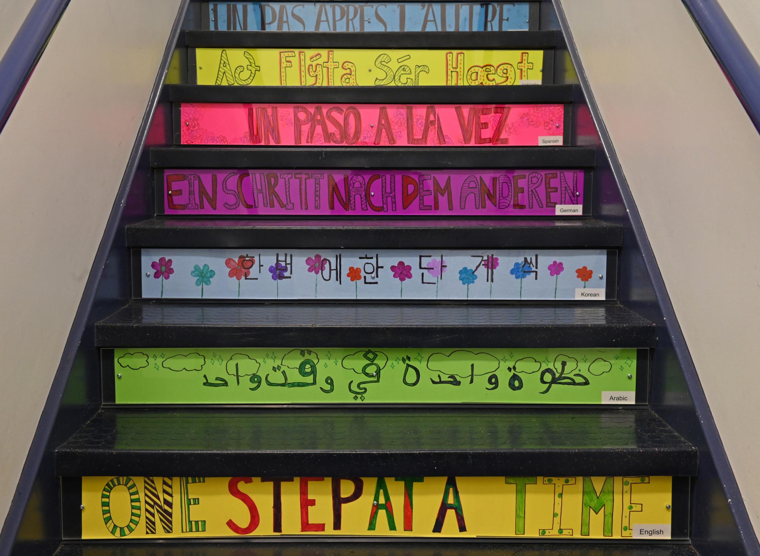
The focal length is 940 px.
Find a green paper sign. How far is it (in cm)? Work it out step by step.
Location: (372, 374)
Edges: (114, 374), (642, 370)
Apparent size = √((642 − 114)² + (374 − 370)²) = 528 px
Real size ≈ 109.6 cm
Depth = focal length × real size ÷ apparent size = 940 × 109.6 ÷ 528 = 195.1 cm
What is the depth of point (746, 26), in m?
1.610
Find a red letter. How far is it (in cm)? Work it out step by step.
Location: (247, 503)
Edges: (238, 477), (247, 534)
Apparent size = √((247 − 238)² + (534 − 477)²) = 58 px
Real size ≈ 11.1 cm
Depth = focal length × real size ÷ apparent size = 940 × 11.1 ÷ 58 = 179.9 cm
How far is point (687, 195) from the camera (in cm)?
182.4
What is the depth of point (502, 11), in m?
2.779
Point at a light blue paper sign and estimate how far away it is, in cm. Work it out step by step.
Location: (372, 274)
Edges: (140, 274), (604, 274)
Apparent size = 604 − 140 = 464 px
Real size ≈ 104.5 cm
Depth = focal length × real size ÷ apparent size = 940 × 104.5 ÷ 464 = 211.7 cm
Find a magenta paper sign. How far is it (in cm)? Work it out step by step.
Location: (373, 193)
Edges: (163, 190), (580, 193)
Apparent size = √((580 − 163)² + (193 − 190)²) = 417 px
Real size ≈ 100.2 cm
Depth = focal length × real size ÷ apparent size = 940 × 100.2 ÷ 417 = 225.9 cm
